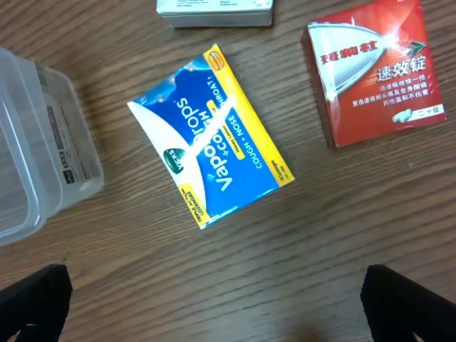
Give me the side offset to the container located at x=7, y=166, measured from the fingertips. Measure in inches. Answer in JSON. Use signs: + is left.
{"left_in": 7.8}
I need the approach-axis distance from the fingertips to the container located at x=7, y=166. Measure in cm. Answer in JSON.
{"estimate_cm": 19.5}
